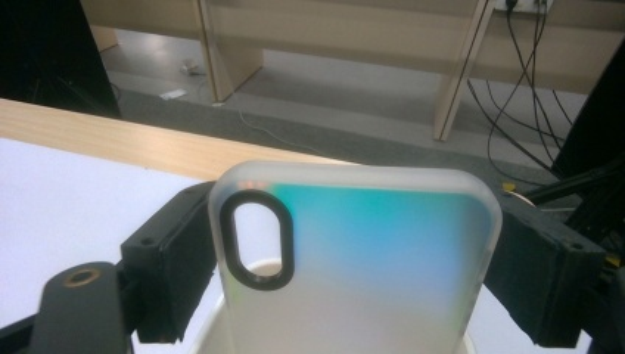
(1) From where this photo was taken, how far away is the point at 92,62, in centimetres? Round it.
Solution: 119
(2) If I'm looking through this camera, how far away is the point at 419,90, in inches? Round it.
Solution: 79
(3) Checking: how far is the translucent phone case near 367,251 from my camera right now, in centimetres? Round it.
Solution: 7
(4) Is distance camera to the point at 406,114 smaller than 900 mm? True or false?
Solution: False
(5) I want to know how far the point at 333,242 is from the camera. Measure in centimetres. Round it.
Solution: 7
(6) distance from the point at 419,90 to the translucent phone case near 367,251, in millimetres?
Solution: 2132
